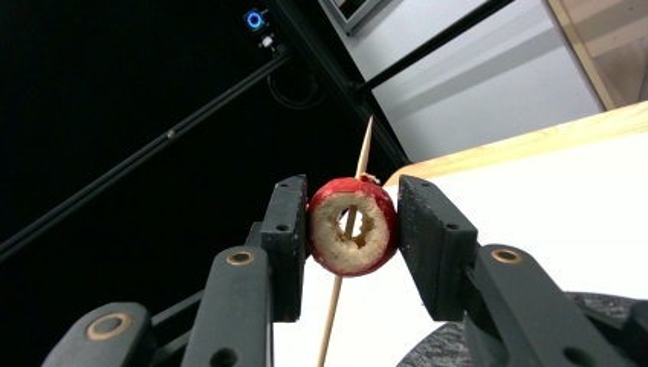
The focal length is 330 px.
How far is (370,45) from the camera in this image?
5.420 feet

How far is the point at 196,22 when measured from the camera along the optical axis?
129.9cm

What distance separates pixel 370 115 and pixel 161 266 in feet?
3.526

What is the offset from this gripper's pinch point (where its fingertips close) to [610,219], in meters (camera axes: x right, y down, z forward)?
(0.198, 0.020, 0.125)

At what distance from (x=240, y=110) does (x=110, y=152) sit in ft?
1.613

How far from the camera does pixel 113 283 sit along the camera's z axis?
1.052 metres

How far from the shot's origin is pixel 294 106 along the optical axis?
1493mm

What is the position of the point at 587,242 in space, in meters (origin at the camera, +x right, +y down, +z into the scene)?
(0.188, 0.042, 0.234)

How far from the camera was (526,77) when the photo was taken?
53.55 inches

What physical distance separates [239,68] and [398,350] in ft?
4.384

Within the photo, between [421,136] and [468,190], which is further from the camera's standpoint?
[421,136]

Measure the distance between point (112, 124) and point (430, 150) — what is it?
58.48 inches

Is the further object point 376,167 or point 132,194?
point 376,167

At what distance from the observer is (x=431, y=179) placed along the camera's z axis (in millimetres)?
482

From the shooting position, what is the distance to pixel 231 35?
137.6 cm

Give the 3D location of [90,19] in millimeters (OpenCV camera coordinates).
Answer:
(-777, -549, 1102)

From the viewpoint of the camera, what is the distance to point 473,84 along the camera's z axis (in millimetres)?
1501

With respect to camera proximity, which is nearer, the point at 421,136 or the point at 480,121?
the point at 480,121

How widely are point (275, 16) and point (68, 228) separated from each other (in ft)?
3.655

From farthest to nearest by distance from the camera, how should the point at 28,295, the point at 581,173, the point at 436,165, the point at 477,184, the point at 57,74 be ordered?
the point at 57,74 → the point at 28,295 → the point at 436,165 → the point at 477,184 → the point at 581,173

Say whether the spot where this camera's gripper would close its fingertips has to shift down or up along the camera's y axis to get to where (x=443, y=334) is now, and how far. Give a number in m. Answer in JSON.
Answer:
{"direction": "down", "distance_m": 0.096}

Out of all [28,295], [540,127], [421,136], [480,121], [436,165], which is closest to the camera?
[436,165]

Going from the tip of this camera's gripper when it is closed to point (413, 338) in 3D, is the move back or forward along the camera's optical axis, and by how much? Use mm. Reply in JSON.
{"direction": "forward", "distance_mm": 155}

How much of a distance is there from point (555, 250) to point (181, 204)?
1165mm

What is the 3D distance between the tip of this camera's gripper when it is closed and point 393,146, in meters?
1.542

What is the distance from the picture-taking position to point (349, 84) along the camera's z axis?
152.5cm

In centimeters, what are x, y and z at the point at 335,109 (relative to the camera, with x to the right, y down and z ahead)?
(5.8, -35.3, 158.9)
